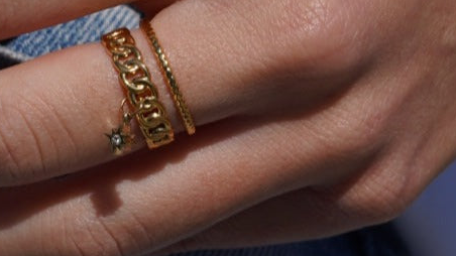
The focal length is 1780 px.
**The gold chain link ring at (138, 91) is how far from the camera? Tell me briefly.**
The depth is 10.8 inches.

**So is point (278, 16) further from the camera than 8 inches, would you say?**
Yes

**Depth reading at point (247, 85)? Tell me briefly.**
Maybe 10.9 inches.

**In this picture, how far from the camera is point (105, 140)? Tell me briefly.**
About 10.9 inches from the camera.

